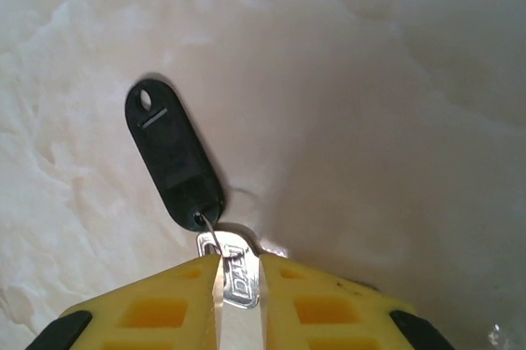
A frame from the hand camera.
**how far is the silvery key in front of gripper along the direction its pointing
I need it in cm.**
Close to 1.0cm.

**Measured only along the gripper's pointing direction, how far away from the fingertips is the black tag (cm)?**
Roughly 2.7cm.

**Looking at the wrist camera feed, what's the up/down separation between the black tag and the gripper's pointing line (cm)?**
Around 2.0cm up, I think.

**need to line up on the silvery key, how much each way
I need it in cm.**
Go 0.1cm to the left and 1.2cm down.

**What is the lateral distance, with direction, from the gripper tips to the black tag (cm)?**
Just about 2.0cm to the left.

